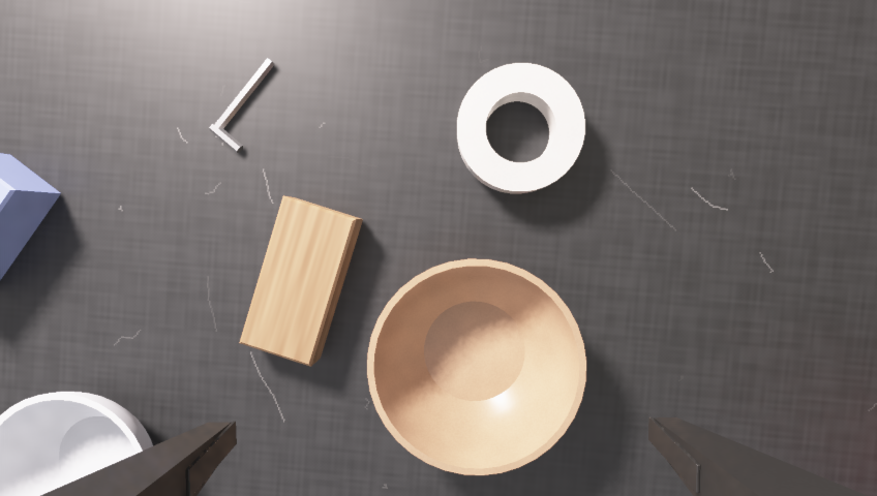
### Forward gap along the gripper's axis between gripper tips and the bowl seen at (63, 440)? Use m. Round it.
0.14 metres forward.

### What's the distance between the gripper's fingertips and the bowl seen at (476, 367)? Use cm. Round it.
13 centimetres in a straight line.

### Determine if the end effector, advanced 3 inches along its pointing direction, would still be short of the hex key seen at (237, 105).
Yes

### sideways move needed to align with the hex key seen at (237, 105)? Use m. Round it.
Looks like 0.10 metres to the left.

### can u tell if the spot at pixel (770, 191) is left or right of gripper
Right, as far as I can tell.

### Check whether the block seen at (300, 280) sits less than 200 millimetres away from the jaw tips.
Yes

